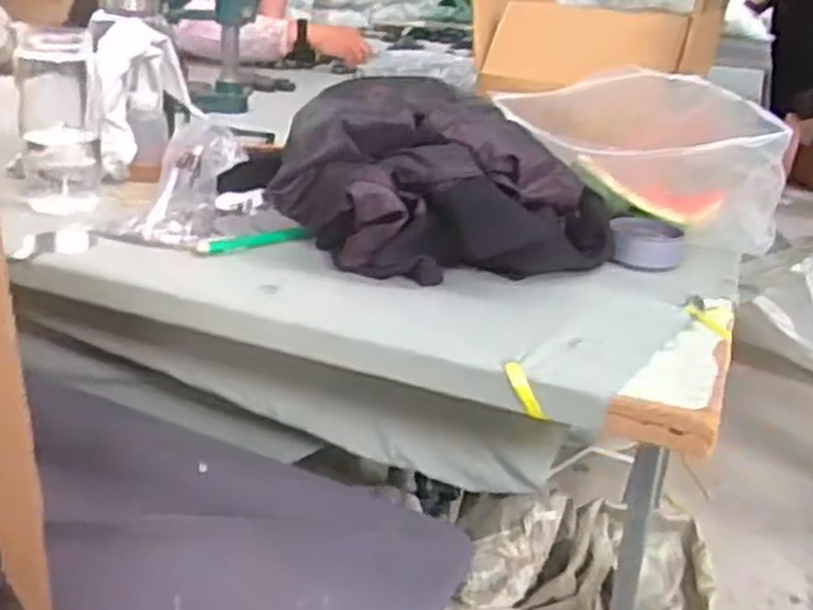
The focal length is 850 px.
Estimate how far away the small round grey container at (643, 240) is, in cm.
77.3
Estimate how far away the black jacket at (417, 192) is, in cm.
70.9
